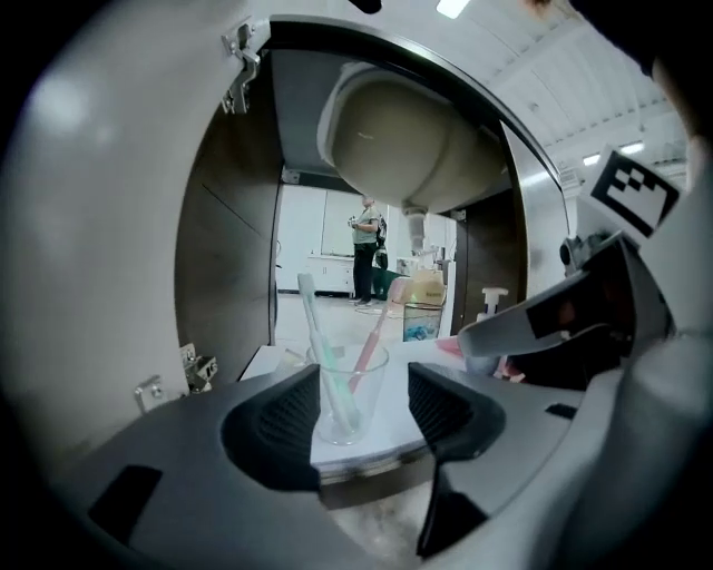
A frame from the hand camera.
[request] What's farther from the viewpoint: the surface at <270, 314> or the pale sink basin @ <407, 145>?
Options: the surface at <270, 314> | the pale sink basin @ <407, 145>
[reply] the surface at <270, 314>
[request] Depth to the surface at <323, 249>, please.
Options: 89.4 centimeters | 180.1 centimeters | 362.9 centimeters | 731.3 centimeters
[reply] 362.9 centimeters
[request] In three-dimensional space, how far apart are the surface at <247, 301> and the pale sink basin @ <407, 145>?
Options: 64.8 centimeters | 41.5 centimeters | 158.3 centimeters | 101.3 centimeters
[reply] 41.5 centimeters
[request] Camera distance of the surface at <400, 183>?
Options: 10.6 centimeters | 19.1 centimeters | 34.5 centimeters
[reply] 34.5 centimeters
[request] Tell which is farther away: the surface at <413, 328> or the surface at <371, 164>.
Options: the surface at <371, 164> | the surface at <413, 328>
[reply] the surface at <413, 328>
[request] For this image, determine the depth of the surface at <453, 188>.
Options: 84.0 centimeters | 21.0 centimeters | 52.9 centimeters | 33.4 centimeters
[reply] 33.4 centimeters
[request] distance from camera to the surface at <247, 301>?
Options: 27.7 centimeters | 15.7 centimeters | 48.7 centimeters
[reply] 27.7 centimeters
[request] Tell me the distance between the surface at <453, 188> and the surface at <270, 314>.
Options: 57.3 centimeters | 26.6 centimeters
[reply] 57.3 centimeters
